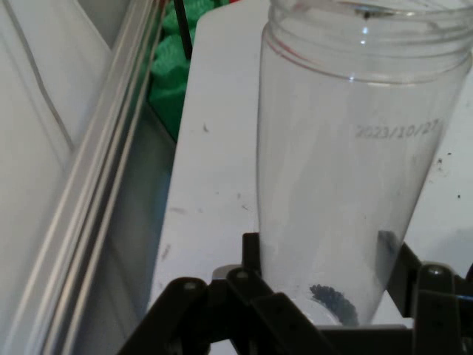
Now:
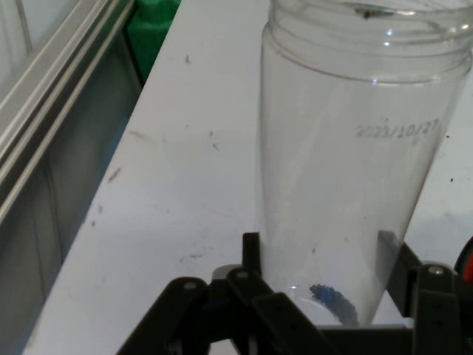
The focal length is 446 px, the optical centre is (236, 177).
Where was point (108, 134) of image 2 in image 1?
[155, 194]
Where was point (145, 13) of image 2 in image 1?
[161, 82]
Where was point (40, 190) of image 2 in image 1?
[108, 263]
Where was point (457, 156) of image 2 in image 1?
[459, 172]
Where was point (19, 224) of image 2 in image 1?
[98, 299]
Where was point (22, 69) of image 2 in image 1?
[71, 168]
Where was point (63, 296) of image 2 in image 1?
out of view
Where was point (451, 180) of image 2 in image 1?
[458, 196]
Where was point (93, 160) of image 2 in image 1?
[147, 221]
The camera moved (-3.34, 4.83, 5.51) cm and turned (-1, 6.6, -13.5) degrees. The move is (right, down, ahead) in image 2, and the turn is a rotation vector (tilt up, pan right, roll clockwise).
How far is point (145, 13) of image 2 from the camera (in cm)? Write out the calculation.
In image 1: (161, 82)
Lens distortion: small
Without the rotation = (161, 82) rotated by (1, -6.6, 13.5) degrees = (133, 50)
Disparity in y = 50 - 13 = 37 px
Pixels from centre = 50 - 177 = -127 px
Depth = (focal length × move down - pixels from centre × move ahead) / disparity = (446 × 4.83 - (-127) × 5.51) / 37 = (2154.18 - (-699.77)) / 37 = 2853.95 / 37 = 77.1 cm
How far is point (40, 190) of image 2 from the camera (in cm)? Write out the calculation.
In image 1: (108, 263)
Lens distortion: small
Without the rotation = (108, 263) rotated by (1, -6.6, 13.5) degrees = (34, 219)
Disparity in y = 219 - 190 = 29 px
Pixels from centre = 219 - 177 = 42 px
Depth = (focal length × move down - pixels from centre × move ahead) / disparity = (446 × 4.83 - 42 × 5.51) / 29 = (2154.18 - 231.42) / 29 = 1922.76 / 29 = 66.3 cm
